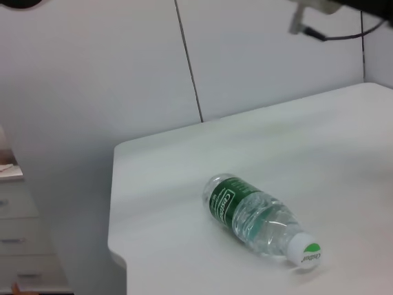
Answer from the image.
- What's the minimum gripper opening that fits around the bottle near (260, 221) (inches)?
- 2.4 in
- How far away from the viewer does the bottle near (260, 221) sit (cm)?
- 44.2 cm
